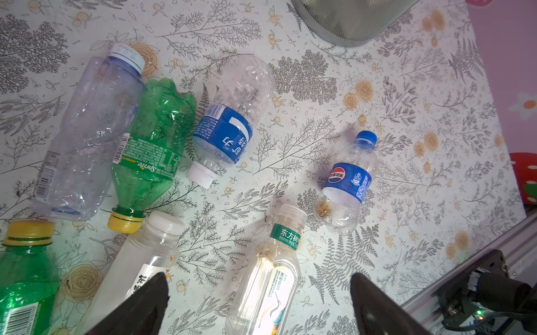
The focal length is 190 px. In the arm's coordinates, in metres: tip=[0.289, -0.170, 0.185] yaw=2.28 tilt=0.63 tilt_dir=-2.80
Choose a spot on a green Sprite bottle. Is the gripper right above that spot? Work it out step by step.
Green Sprite bottle: at (150, 149)
Where the gripper would land: (226, 230)
Gap right in the picture ≈ -0.085 m
Gap up in the picture ≈ 0.089 m
Picture right, in the arm's axes = (cos(yaw), sin(yaw)) = (cos(2.28), sin(2.28)) = (-0.651, 0.759)
Picture up, in the arm's axes = (-sin(yaw), cos(yaw)) = (-0.759, -0.651)
Move = gap right × picture right + gap up × picture up = -0.085 × (-0.651, 0.759) + 0.089 × (-0.759, -0.651) = (-0.012, -0.122) m
Goal = tip + move = (0.289, -0.170) + (-0.012, -0.122) = (0.277, -0.292) m
Distance to move = √((-0.012)² + (-0.122)²) = 0.123 m
Lined up (within 0.02 m)? 0.123 ≥ 0.02, so no
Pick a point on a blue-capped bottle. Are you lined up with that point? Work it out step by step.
Blue-capped bottle: at (338, 203)
Where the gripper would land: (226, 230)
Gap right in the picture ≈ 0.144 m
Gap up in the picture ≈ 0.036 m
Picture right, in the arm's axes = (cos(yaw), sin(yaw)) = (cos(2.28), sin(2.28)) = (-0.651, 0.759)
Picture up, in the arm's axes = (-sin(yaw), cos(yaw)) = (-0.759, -0.651)
Move = gap right × picture right + gap up × picture up = 0.144 × (-0.651, 0.759) + 0.036 × (-0.759, -0.651) = (-0.121, 0.086) m
Goal = tip + move = (0.289, -0.170) + (-0.121, 0.086) = (0.168, -0.084) m
Distance to move = √((-0.121)² + 0.086²) = 0.148 m
Lined up (within 0.02 m)? 0.148 ≥ 0.02, so no
